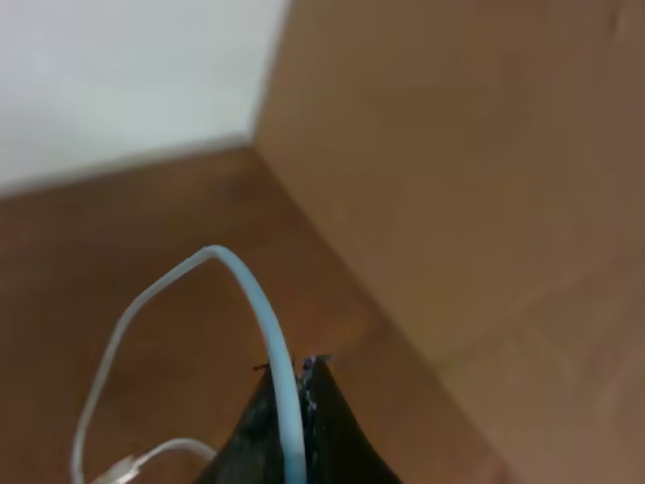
* **camera depth of the spot at pixel 315,257 (millimeters):** 561
* **point-to-point distance the spot at pixel 637,355–the spot at pixel 200,285 (millimeters):** 403
* **depth reading for the spot at pixel 7,250 (millimeters):** 409
* **Distance (the spot at pixel 3,365, the spot at pixel 73,118) (millimeters):** 255
* **the spot at pixel 73,118 vs the spot at pixel 251,38 nearer:** spot at pixel 73,118
* **less depth (the spot at pixel 200,285 vs the spot at pixel 3,365):** spot at pixel 3,365
